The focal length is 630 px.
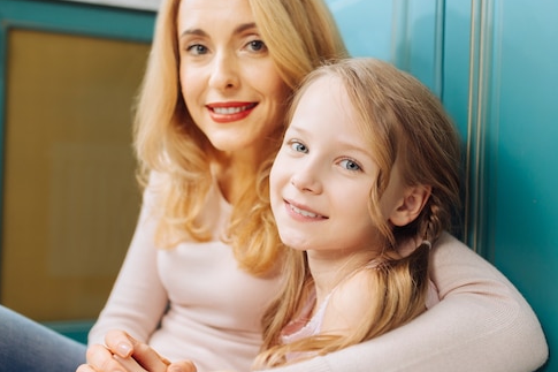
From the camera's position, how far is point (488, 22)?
0.82m

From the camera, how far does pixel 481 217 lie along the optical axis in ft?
2.78

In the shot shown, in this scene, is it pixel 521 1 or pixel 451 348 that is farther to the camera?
pixel 521 1

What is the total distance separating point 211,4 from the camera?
3.16 ft

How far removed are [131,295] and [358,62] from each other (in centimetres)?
61

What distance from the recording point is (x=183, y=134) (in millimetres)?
1132

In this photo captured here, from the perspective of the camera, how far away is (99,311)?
70.0 inches

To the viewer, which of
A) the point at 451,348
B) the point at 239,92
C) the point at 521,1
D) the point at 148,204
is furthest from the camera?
the point at 148,204

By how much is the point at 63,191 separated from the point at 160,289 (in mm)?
699

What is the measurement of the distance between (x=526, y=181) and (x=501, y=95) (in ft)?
0.40

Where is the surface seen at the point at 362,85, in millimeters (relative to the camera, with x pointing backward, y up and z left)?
(-761, 122, -102)

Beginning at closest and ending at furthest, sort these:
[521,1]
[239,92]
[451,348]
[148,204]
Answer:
1. [451,348]
2. [521,1]
3. [239,92]
4. [148,204]

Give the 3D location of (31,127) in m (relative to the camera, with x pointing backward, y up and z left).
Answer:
(-1.69, 0.16, 0.65)

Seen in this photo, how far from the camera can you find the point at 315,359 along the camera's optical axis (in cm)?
64

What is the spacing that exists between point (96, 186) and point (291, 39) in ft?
3.30

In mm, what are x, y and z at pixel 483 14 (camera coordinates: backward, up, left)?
(-833, 230, -275)

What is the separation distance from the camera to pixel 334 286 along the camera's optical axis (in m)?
0.81

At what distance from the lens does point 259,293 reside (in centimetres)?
99

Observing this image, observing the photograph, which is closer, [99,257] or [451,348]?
[451,348]

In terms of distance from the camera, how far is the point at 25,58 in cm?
168

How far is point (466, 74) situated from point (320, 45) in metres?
0.25

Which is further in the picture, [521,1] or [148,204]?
[148,204]

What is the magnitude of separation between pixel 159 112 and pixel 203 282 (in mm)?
310
